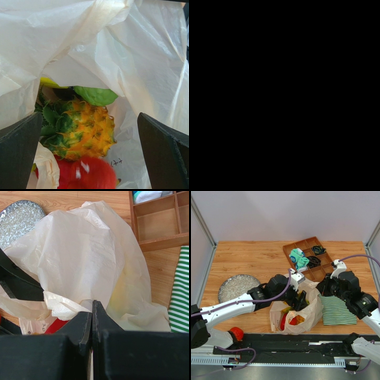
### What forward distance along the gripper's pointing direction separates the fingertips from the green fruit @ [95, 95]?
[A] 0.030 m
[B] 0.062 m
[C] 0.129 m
B

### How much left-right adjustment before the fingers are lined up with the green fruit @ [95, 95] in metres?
0.007 m right

